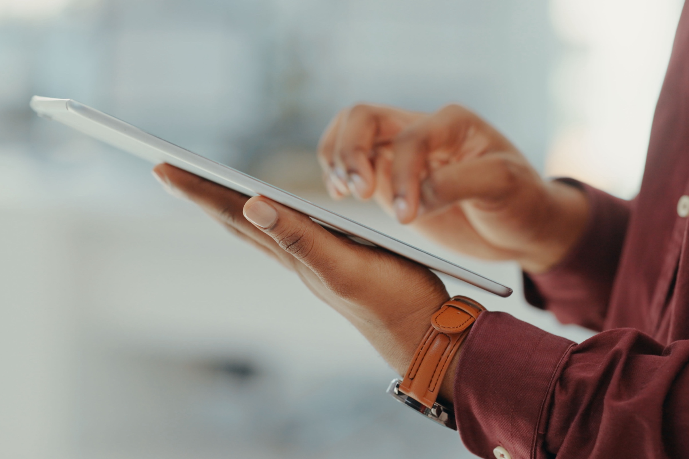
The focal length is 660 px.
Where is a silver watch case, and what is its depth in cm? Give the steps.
Pixel: (421, 409)
Edges: (388, 387), (453, 426)
Size in pixels = √((453 − 388)² + (426 − 387)²) = 76 px
Actual size ≈ 3.9 cm
Depth = focal length × actual size / size in pixels = 660 × 3.9 / 76 = 33.9 cm
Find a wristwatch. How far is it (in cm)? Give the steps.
Pixel: (437, 359)
Edges: (415, 410), (463, 297)
Size in pixels = √((463 − 415)² + (410 − 297)²) = 123 px
Actual size ≈ 6.3 cm
Depth = focal length × actual size / size in pixels = 660 × 6.3 / 123 = 33.8 cm
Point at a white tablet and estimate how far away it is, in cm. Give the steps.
Pixel: (233, 182)
Edges: (34, 99), (509, 292)
Size in pixels = √((509 − 34)² + (292 − 99)²) = 513 px
Actual size ≈ 25.6 cm
Depth = focal length × actual size / size in pixels = 660 × 25.6 / 513 = 32.9 cm
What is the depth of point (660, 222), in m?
0.457
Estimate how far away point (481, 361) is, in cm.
32.4
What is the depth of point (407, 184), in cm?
49.2
